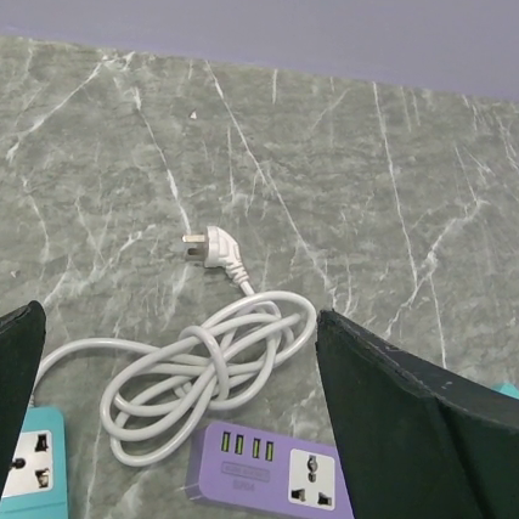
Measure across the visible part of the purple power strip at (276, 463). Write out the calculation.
Real size ≈ 4.8 cm
Edge pixels: (268, 512), (281, 435)
Size in the image = √((281 − 268)² + (512 − 435)²) = 78 px
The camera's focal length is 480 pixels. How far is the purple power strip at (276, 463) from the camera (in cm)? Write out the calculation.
Depth = focal length × real size / size in the image = 480 × 4.8 / 78 = 29.5 cm
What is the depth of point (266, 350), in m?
0.353
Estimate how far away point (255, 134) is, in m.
0.513
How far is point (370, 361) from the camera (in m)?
0.103
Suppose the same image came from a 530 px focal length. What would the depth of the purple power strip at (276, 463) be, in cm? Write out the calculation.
Depth = focal length × real size / size in the image = 530 × 4.8 / 78 = 32.6 cm
